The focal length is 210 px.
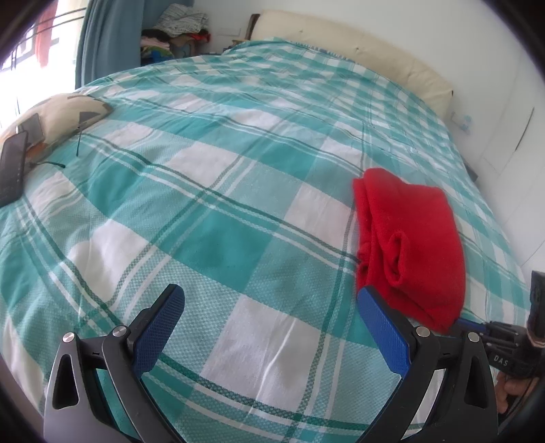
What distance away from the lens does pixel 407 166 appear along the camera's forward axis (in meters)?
0.391

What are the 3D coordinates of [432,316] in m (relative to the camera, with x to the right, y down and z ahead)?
(0.185, 0.102, 0.169)

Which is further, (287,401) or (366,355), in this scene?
(366,355)

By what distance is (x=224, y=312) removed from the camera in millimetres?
147

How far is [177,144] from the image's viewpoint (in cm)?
27.3

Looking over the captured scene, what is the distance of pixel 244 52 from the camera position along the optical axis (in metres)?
1.040

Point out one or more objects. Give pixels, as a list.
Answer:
- long cream pillow (358, 51)
- dark phone (13, 167)
- folded red garment (408, 238)
- patterned cushion (64, 112)
- blue curtain (105, 37)

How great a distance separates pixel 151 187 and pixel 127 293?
127mm

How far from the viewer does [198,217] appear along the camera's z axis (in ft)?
0.660

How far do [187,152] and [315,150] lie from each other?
0.200 metres

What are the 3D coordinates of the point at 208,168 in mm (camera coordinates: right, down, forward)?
(-77, -74, 251)

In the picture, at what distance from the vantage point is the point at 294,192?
0.834ft

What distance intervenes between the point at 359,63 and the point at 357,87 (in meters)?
0.250

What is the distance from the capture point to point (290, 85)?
2.189 ft

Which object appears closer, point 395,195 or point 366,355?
point 366,355

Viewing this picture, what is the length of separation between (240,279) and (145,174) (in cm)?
18.0

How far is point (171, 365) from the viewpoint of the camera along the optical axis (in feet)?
0.371

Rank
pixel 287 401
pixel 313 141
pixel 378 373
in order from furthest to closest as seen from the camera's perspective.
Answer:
pixel 313 141 → pixel 378 373 → pixel 287 401
